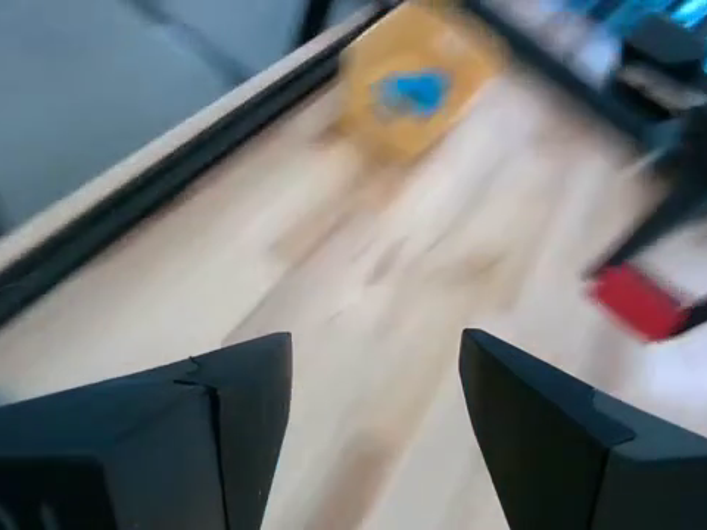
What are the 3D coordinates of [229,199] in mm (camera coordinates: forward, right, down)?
(344, -91, -48)

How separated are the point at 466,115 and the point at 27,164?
1144 millimetres

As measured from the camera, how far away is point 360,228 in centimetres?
37.3

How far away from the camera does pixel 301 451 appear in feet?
0.914

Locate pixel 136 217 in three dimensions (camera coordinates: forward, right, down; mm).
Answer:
(305, -142, -31)

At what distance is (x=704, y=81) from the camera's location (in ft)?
0.690

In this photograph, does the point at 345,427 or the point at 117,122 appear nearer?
the point at 345,427

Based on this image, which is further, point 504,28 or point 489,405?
point 504,28

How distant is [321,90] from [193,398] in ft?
1.347

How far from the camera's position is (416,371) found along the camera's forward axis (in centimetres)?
33.1

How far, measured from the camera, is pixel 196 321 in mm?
293

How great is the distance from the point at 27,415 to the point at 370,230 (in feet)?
1.092

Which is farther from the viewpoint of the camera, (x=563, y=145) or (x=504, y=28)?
(x=504, y=28)

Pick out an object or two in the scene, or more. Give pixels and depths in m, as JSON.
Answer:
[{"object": "orange bin", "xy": [408, 90], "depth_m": 0.441}]

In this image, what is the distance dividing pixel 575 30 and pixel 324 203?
0.517 m

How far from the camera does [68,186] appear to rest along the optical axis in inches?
45.57

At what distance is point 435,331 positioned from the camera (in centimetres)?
35.2

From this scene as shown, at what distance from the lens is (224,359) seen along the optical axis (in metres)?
0.087
